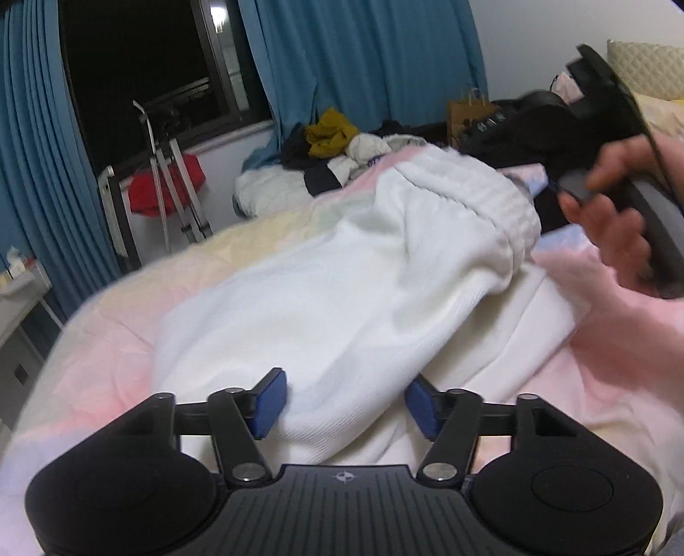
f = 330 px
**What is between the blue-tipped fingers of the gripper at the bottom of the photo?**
White fabric

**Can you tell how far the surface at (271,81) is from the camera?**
1.33 m

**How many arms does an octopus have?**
An octopus has eight arms.

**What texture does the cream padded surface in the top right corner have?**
Quilted

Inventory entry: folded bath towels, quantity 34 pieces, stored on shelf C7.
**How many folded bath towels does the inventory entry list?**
The entry lists 34 pieces.

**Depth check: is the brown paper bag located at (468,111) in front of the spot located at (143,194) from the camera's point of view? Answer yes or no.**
No

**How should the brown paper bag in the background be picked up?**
Gently, supporting its base

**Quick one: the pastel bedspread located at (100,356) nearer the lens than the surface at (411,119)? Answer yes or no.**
Yes

